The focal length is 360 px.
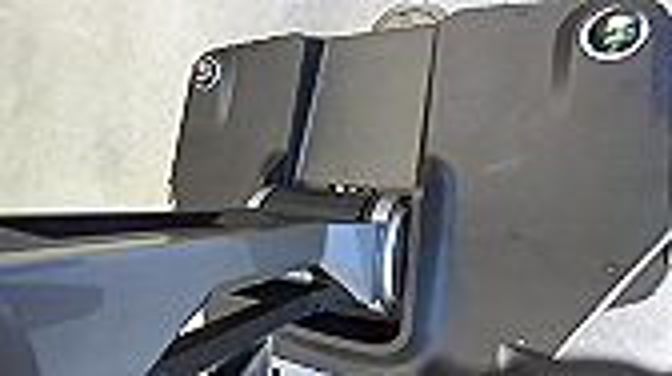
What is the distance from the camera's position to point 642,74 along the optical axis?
0.343m

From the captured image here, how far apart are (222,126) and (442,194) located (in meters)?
0.362

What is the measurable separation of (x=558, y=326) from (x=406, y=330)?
0.140 metres

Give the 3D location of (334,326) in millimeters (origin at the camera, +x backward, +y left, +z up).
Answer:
(-427, 1, -163)

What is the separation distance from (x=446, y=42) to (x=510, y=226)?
0.228 m

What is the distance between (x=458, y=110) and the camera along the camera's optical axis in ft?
1.343

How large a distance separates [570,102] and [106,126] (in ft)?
4.000

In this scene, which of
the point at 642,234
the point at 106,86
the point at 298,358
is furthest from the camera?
the point at 106,86

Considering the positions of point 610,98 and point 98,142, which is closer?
point 610,98

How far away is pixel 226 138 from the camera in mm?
563

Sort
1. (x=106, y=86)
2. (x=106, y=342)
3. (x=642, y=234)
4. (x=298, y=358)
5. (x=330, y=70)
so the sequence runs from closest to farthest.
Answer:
(x=106, y=342) < (x=642, y=234) < (x=298, y=358) < (x=330, y=70) < (x=106, y=86)

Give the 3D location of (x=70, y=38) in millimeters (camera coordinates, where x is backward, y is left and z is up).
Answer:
(-1215, 895, 510)

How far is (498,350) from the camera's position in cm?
35.0

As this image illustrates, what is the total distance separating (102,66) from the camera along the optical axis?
3.737 ft

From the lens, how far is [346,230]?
0.304 metres

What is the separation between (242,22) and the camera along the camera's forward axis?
2.977ft

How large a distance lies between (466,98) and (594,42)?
0.128m

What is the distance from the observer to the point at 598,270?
33.0 centimetres

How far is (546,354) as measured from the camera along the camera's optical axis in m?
0.335

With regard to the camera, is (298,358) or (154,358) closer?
(154,358)

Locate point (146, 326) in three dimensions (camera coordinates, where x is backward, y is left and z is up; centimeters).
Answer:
(-15.6, 8.2, -6.0)

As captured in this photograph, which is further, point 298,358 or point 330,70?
point 330,70

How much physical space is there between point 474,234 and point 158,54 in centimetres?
102.3
